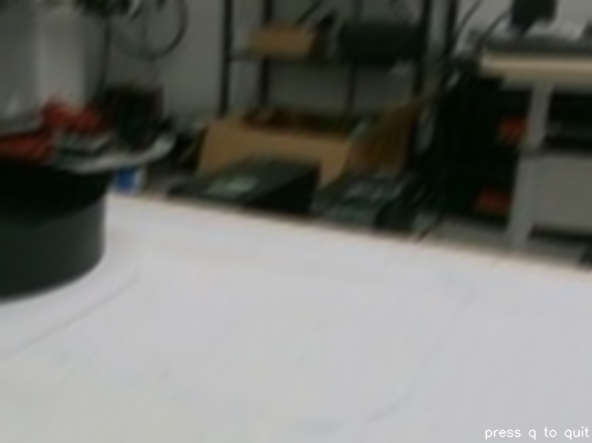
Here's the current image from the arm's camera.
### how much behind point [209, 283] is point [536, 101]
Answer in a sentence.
Point [536, 101] is 1.4 m farther back.

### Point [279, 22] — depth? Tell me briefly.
3.5 m, roughly.

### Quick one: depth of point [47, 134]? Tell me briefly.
Around 3.1 m.

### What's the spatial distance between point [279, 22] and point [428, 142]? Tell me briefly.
Roughly 0.8 m.

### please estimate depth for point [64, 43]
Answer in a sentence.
I'd estimate 3.3 m.

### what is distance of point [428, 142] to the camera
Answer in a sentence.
It's roughly 3.0 m from the lens.

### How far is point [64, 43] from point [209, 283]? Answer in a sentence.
It comes to 3.1 m.

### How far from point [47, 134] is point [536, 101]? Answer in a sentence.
They're about 1.9 m apart.

